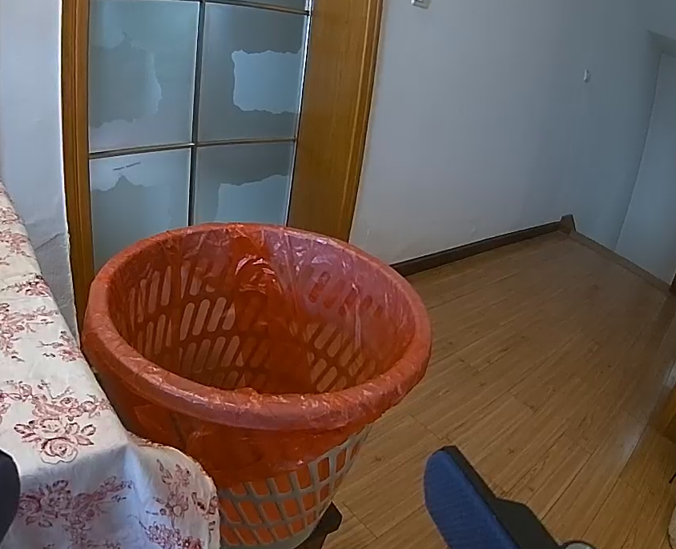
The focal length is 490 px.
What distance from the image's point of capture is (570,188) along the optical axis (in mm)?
3519

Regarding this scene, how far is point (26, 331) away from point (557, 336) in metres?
2.244

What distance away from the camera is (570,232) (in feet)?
12.696

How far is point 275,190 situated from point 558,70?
2053 mm

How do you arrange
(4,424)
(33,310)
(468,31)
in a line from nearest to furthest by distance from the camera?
1. (4,424)
2. (33,310)
3. (468,31)

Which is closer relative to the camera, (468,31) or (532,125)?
(468,31)

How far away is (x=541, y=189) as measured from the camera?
10.195 feet

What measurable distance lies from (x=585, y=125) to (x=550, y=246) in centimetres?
98.6

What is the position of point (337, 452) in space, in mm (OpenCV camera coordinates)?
(3, 141, 376)

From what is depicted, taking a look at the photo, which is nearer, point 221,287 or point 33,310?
point 33,310

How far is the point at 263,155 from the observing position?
6.050ft

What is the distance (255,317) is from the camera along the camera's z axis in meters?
0.551

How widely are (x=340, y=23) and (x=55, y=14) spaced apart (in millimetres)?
1017

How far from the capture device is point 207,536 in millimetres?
256

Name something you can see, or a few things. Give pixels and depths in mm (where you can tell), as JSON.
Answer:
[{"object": "orange bag", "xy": [259, 348], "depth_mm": 565}, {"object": "frosted glass door", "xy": [203, 36]}]

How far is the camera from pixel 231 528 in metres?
0.394

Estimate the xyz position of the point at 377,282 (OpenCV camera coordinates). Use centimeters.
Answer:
(3.9, 0.8, 48.0)

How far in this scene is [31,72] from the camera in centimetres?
89.4
